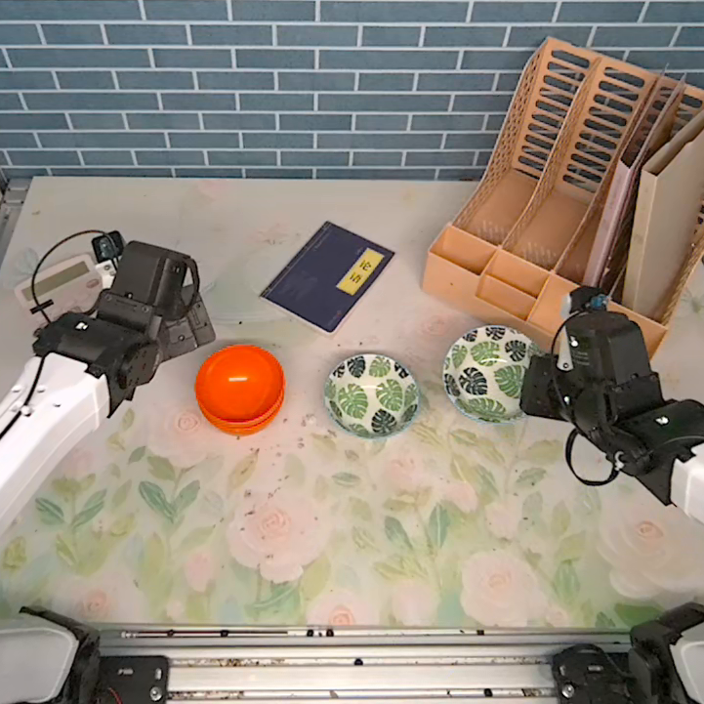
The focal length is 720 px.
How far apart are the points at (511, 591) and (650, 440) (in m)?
0.337
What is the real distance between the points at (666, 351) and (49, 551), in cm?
81.2
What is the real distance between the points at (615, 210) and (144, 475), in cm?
67.1
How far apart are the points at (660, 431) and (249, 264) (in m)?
0.657
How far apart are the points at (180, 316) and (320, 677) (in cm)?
41.9
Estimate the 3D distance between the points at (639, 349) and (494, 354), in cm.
27.1
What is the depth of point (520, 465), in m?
0.920
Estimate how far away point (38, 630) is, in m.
0.619
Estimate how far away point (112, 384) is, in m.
0.566
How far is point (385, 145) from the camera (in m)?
1.220
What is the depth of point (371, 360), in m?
0.959
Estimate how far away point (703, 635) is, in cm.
65.6
